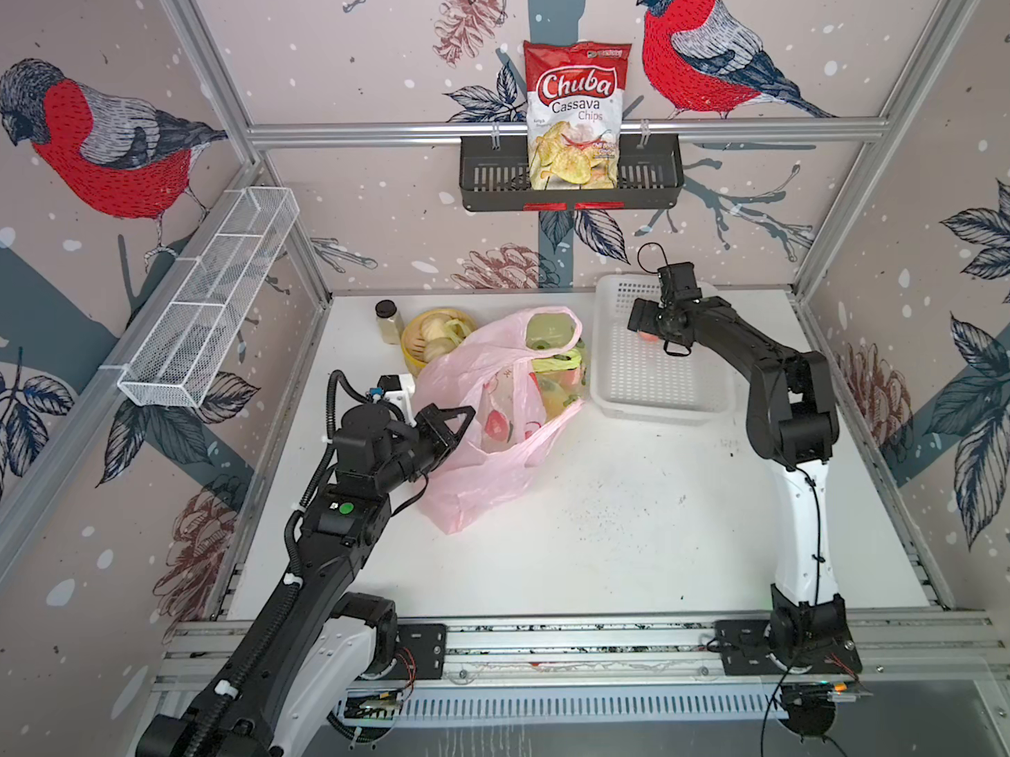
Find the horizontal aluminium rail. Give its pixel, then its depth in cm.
(746, 130), 95.5 cm
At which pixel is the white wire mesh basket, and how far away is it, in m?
(207, 294), 0.800 m
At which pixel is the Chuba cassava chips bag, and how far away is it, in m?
(575, 136), 0.870 m
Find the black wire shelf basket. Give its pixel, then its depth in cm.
(494, 171), 95.8 cm
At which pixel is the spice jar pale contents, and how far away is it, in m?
(387, 314), 1.063 m
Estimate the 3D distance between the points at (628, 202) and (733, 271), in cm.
44.4
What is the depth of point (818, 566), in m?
0.64
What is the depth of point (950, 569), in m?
0.85
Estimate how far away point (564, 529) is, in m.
0.87
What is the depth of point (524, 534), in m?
0.86
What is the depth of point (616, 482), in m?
0.92
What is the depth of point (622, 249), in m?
1.22
